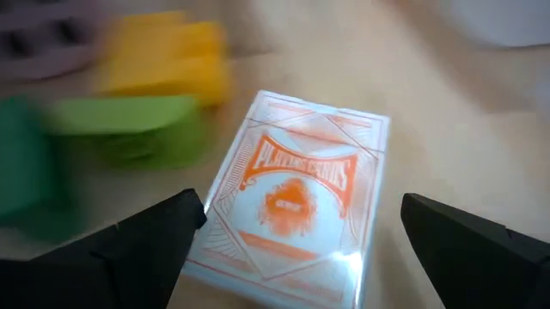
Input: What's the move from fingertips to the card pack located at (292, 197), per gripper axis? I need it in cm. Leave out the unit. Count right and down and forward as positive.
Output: (-0.4, -0.2, 0.2)
